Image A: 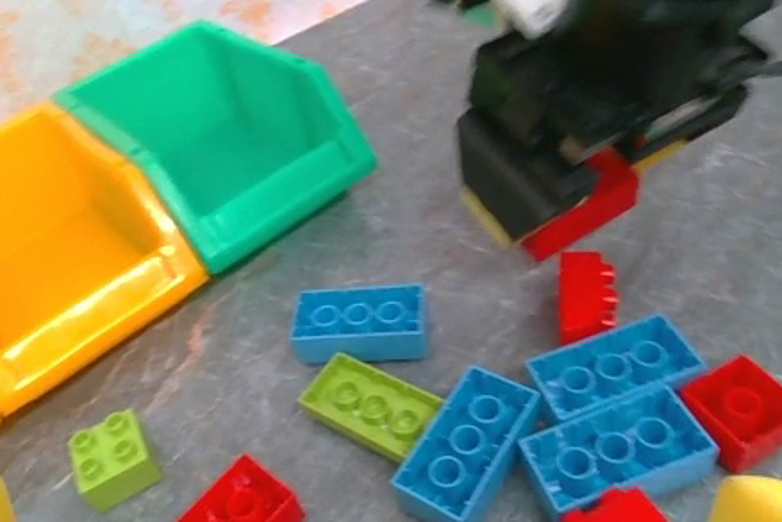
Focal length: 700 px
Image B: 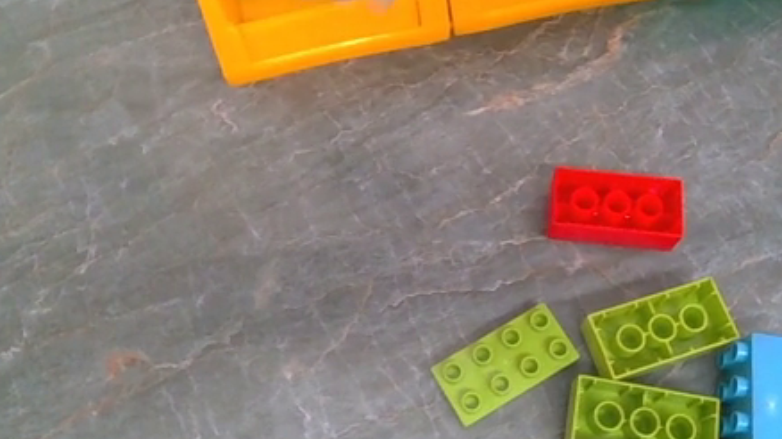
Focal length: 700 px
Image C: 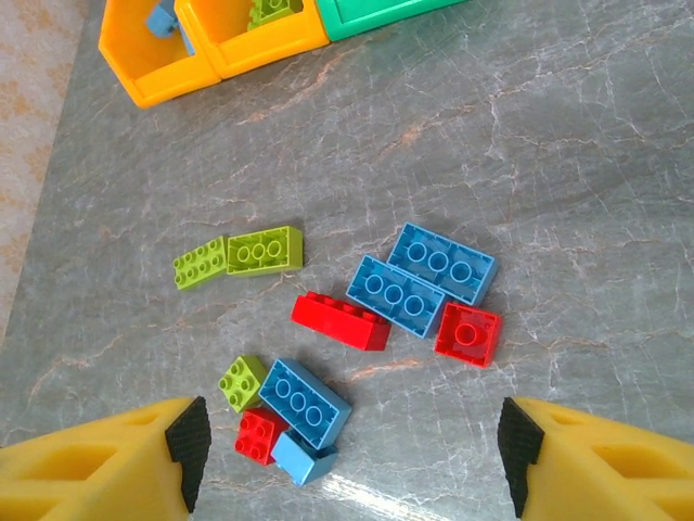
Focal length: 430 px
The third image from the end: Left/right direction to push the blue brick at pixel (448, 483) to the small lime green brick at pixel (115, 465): left.
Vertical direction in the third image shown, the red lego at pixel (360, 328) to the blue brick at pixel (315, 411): down.
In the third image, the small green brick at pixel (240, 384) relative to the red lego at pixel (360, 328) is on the left.
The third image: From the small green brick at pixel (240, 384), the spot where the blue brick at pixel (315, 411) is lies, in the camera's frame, 0.060 metres to the right, 0.011 metres down and 0.026 metres back.
